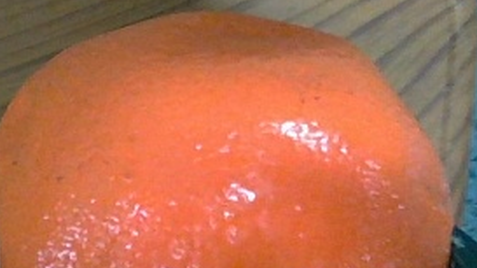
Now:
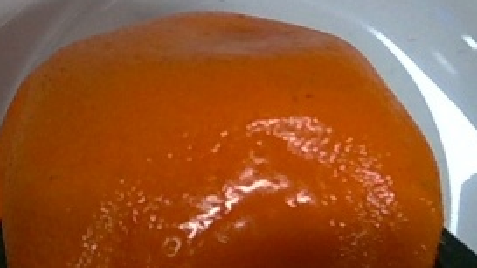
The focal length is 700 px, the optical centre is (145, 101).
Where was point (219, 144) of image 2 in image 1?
moved
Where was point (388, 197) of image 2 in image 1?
moved
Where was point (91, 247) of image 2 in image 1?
moved
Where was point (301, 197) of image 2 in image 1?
moved
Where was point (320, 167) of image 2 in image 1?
moved
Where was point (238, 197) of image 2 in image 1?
moved
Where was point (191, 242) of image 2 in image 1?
moved
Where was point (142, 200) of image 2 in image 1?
moved
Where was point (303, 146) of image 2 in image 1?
moved
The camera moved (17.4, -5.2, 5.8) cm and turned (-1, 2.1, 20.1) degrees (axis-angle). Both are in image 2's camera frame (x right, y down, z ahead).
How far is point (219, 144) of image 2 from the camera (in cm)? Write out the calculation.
Same point in image 1: it moved, so can't triangulate
Estimated depth ~ 7.7 cm
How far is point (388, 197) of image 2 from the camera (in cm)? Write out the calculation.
Same point in image 1: it moved, so can't triangulate
Estimated depth ~ 8.0 cm
